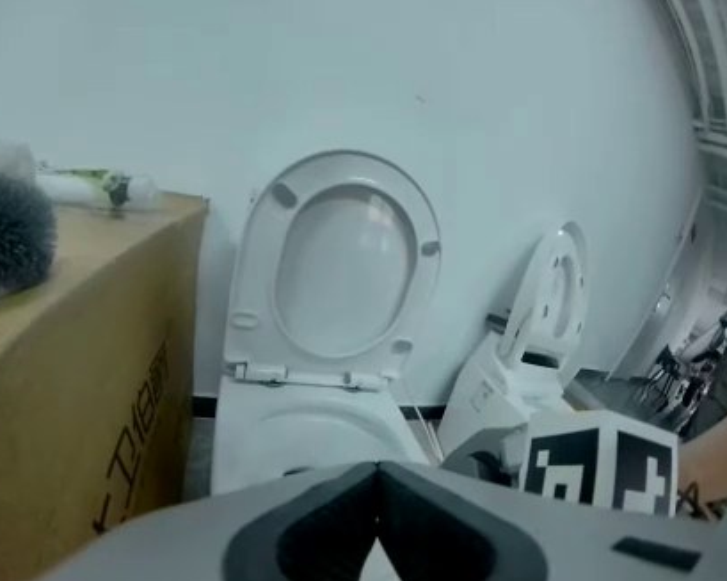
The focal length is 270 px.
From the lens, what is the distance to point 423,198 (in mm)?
452

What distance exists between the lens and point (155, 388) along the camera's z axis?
1.078 ft

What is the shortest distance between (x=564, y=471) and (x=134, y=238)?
37.7 cm

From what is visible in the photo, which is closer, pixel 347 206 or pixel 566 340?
pixel 347 206

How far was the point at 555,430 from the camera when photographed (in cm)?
10.7

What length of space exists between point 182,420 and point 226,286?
1.085ft

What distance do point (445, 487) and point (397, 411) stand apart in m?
0.476

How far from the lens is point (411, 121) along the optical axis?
603mm

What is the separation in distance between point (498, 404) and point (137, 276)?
89.8 cm

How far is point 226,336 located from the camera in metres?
0.389

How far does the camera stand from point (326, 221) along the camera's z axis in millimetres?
417

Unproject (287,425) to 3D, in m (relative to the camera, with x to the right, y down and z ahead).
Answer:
(-0.150, 0.257, 0.465)

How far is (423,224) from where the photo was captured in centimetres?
46.4

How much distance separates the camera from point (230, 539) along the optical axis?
0.147ft

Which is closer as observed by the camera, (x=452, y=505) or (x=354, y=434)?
(x=452, y=505)

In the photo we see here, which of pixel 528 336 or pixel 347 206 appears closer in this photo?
pixel 347 206

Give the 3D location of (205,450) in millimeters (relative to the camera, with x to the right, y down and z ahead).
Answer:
(-460, 441, 619)
